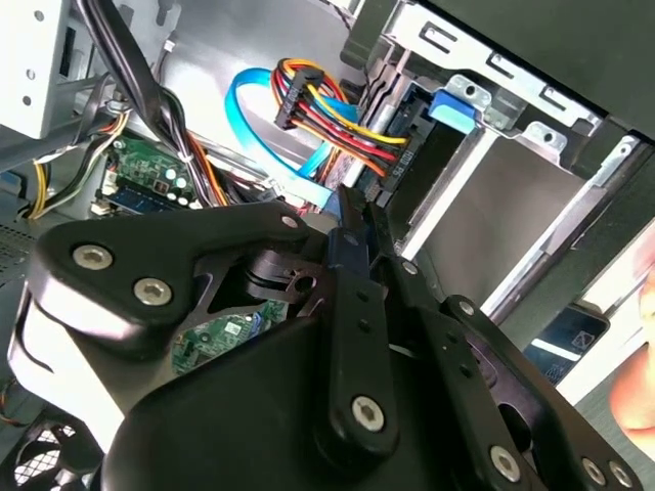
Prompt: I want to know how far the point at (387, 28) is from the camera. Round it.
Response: Around 5 inches

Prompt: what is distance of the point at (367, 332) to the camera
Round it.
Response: Around 3 inches

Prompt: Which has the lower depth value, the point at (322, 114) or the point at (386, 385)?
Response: The point at (386, 385)

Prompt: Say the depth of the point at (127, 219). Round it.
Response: Around 3 inches

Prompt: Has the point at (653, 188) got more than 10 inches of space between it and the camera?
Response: No

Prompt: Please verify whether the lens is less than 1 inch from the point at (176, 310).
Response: No

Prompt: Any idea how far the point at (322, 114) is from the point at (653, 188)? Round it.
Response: Around 5 inches

